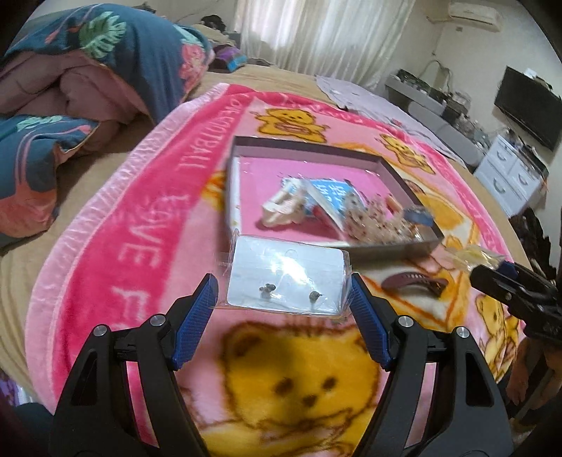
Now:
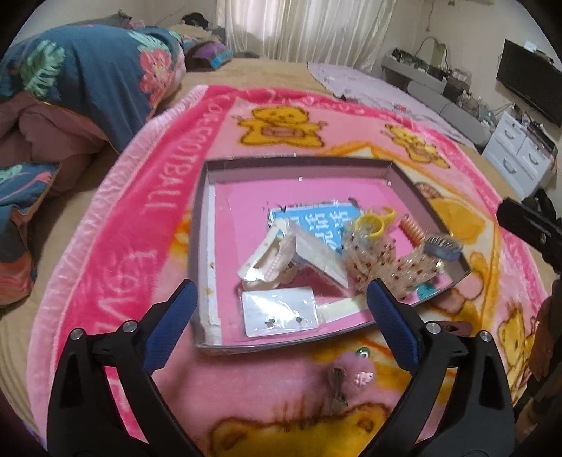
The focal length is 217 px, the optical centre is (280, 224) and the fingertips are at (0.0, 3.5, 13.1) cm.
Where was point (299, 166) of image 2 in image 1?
[307, 151]
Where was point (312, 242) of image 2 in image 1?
[317, 197]
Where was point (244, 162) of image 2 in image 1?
[265, 141]
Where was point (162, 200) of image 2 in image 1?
[194, 162]
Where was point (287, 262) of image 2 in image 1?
[300, 204]
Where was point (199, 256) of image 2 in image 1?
[229, 199]
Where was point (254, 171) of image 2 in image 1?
[272, 150]
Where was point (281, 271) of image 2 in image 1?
[294, 210]
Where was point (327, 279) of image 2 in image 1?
[328, 220]
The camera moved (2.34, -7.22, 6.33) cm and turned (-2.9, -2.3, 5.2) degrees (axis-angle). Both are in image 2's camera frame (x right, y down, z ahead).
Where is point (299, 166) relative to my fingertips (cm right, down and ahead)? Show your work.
Match in image 1: (307, 151)
Lens distortion: too large to triangulate
Estimated depth ≈ 30.3 cm
Right of the camera ≈ 2.7 cm
Down from the camera ≈ -8.3 cm
Offset = (right, down, depth) − fingertips = (2.7, -8.3, 30.3) − (0.0, 3.5, 13.1) = (2.7, -11.8, 17.2) cm
Between the fingers? no
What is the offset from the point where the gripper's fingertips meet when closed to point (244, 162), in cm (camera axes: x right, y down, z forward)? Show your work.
Match in image 1: (265, 141)
Lens distortion: too large to triangulate
Estimated depth ≈ 28.1 cm
Right of the camera ≈ -4.9 cm
Down from the camera ≈ -8.3 cm
Offset = (right, down, depth) − fingertips = (-4.9, -8.3, 28.1) − (0.0, 3.5, 13.1) = (-4.9, -11.8, 15.0) cm
Between the fingers? no
